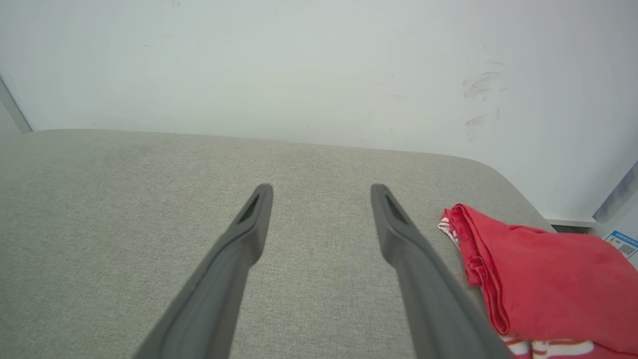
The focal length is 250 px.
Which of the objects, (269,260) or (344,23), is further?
(344,23)

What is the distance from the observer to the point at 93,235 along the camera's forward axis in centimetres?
27.5

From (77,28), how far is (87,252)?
702mm

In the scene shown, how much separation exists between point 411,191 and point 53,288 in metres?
0.45

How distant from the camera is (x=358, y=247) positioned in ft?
0.93

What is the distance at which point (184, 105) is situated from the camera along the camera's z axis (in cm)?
67.9

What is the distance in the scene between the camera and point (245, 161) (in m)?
0.43

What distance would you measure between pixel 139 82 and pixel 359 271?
30.23 inches

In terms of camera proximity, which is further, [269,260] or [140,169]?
[140,169]

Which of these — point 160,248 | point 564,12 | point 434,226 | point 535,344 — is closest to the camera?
point 535,344

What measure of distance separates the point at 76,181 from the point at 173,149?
0.15 metres

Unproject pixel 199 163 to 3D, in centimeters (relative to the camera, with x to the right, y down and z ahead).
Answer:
(-20.4, -2.8, 41.5)

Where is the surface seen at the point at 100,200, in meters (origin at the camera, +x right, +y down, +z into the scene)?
(-0.301, 0.029, 0.324)

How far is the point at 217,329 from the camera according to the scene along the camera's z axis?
5.7cm

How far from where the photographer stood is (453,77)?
1.930 ft

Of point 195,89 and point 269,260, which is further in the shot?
point 195,89

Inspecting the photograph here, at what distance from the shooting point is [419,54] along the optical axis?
57.0 cm

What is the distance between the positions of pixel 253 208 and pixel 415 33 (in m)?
0.62

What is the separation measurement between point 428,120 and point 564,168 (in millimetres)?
445

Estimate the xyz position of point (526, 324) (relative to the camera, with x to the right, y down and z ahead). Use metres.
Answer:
(0.173, 0.121, 0.195)

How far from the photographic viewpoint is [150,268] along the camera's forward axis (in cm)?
24.6

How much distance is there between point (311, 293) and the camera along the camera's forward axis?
237 mm

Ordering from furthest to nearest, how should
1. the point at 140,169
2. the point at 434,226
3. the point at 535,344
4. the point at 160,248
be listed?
1. the point at 140,169
2. the point at 434,226
3. the point at 160,248
4. the point at 535,344
